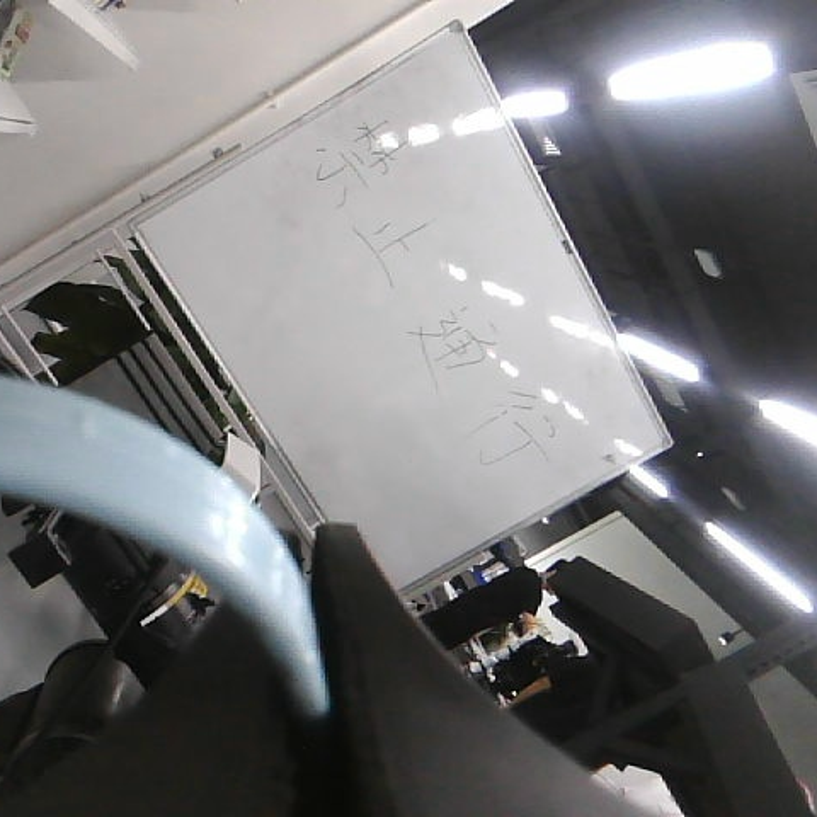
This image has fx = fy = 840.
Does the whiteboard measure less than 110 centimeters from side to side?

Yes

Between the whiteboard and the basket handle, what's the distance? Reply in plain English.

The segment joining the whiteboard and the basket handle has a length of 200.1 centimeters.

What's the camera depth reading for the whiteboard? Reply in plain English.

The range from the camera to the whiteboard is 205.2 centimeters.

